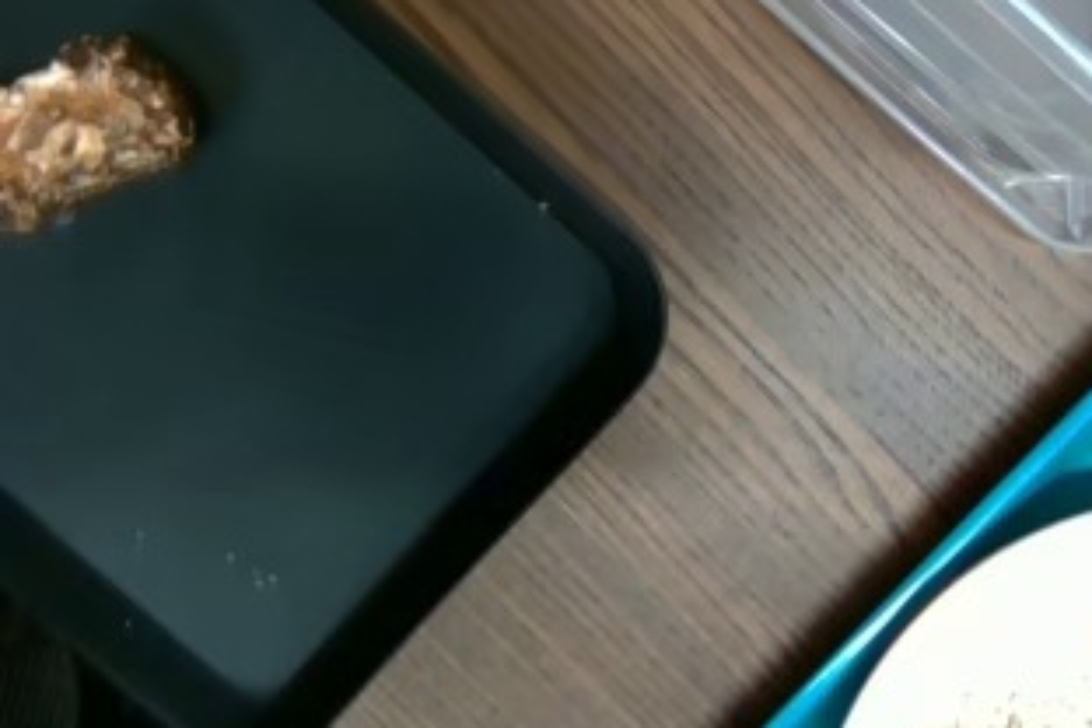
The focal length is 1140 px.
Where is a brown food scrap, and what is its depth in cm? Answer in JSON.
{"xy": [36, 145], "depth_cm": 27.2}
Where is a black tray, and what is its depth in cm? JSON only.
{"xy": [183, 421], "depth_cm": 29.6}
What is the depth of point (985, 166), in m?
0.300
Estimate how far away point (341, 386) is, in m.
0.297
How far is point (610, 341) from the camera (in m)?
0.300
